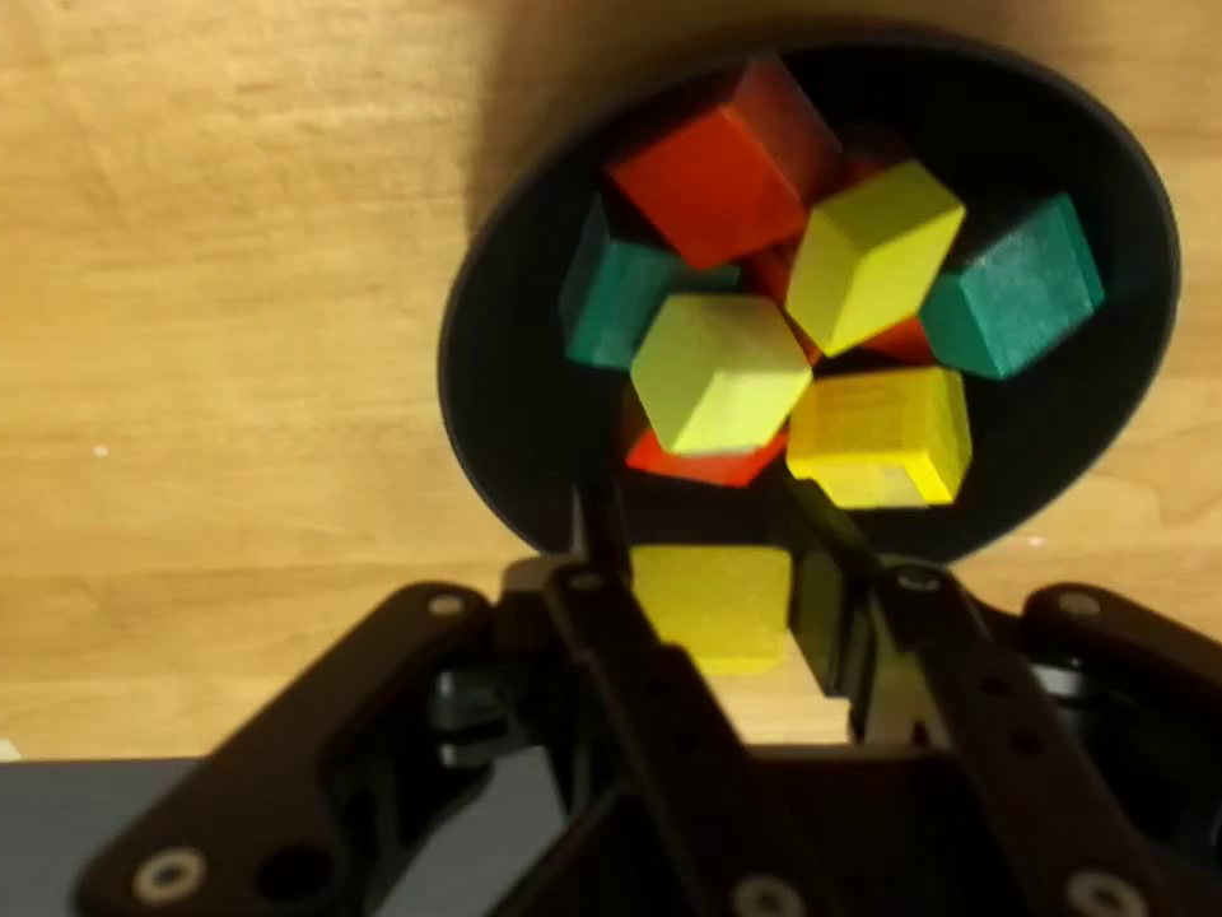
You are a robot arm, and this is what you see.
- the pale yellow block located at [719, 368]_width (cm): 4.7
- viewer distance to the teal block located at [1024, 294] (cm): 22.2
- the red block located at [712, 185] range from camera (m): 0.209
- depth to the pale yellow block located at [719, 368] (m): 0.225
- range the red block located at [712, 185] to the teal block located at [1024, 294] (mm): 81
